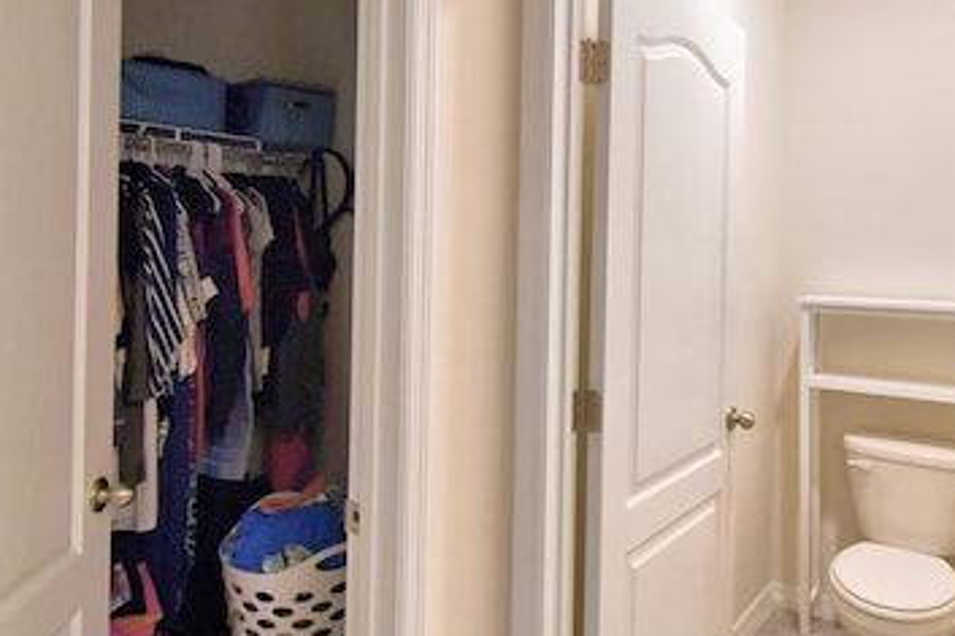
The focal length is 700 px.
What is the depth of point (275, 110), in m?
2.162
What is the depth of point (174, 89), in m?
1.937
